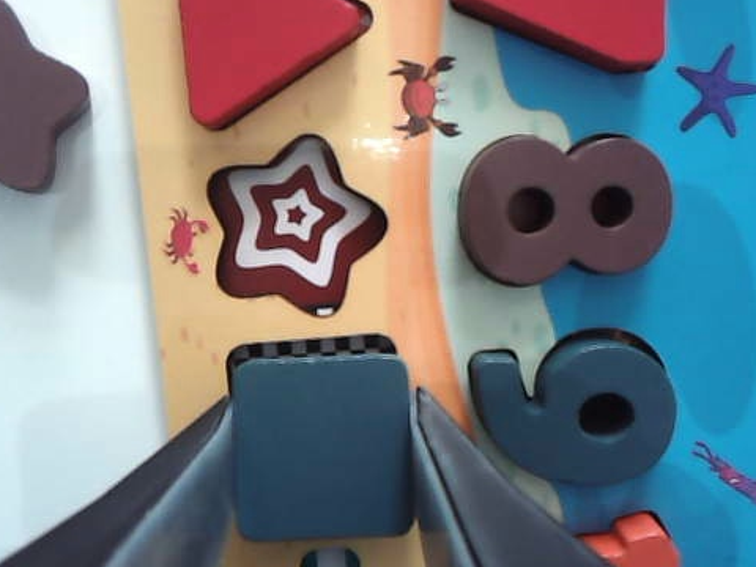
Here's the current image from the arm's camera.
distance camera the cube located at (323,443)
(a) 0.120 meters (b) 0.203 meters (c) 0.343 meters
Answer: (a) 0.120 meters
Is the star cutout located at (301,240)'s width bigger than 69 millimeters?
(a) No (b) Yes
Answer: (a) No
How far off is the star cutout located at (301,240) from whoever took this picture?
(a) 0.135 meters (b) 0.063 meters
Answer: (a) 0.135 meters
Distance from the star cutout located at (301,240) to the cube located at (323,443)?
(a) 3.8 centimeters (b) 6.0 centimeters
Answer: (a) 3.8 centimeters
